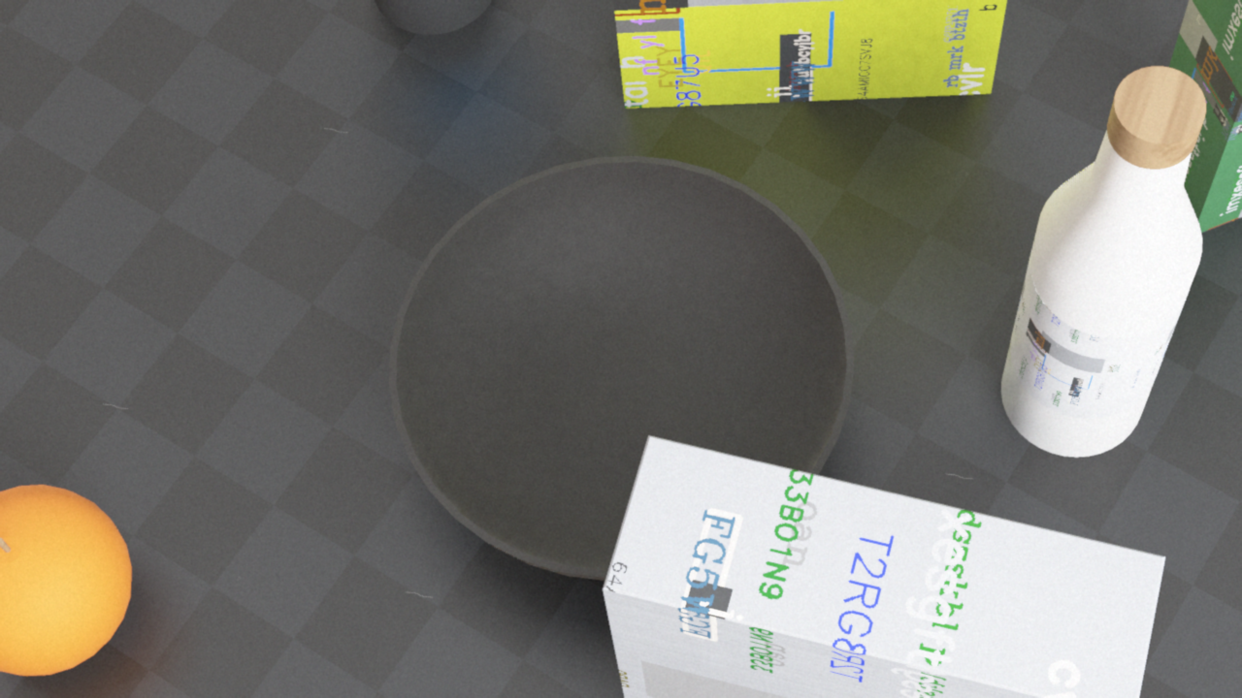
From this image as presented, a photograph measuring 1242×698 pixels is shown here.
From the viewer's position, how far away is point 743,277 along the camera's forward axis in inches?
37.33

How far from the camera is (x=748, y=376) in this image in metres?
0.943

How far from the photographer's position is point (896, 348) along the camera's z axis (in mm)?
952

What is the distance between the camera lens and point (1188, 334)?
3.107ft

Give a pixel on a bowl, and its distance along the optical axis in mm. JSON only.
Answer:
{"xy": [611, 349], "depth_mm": 956}

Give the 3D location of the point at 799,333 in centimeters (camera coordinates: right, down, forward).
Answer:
(7.5, -0.6, 93.0)

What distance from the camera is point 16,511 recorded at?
87.0 centimetres

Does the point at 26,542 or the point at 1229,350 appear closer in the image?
the point at 26,542

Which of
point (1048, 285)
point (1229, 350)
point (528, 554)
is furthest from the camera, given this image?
point (1229, 350)

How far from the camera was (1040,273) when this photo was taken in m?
0.820

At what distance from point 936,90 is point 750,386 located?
0.170 metres

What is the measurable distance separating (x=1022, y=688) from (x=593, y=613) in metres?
0.270

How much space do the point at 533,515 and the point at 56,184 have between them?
282mm

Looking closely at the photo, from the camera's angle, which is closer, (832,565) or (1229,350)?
(832,565)

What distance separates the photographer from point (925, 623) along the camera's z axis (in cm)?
68.5

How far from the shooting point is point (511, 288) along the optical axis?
0.955 m

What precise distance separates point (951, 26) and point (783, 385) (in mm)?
173

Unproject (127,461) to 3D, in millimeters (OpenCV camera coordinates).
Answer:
(-212, 49, 951)
